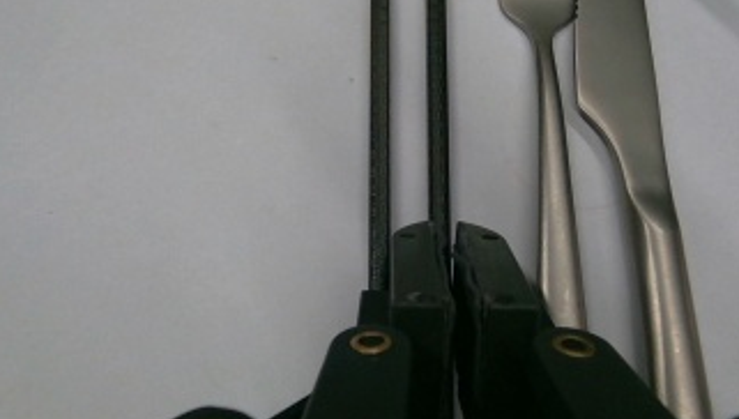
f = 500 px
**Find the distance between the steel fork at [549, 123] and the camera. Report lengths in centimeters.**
12.3 centimeters

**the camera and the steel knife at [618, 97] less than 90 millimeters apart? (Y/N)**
N

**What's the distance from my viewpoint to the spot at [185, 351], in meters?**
0.108 meters

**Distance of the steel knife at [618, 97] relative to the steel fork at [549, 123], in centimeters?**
2.0 centimeters

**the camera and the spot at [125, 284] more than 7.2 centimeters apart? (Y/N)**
Y

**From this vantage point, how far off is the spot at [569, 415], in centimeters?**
5.5 centimeters

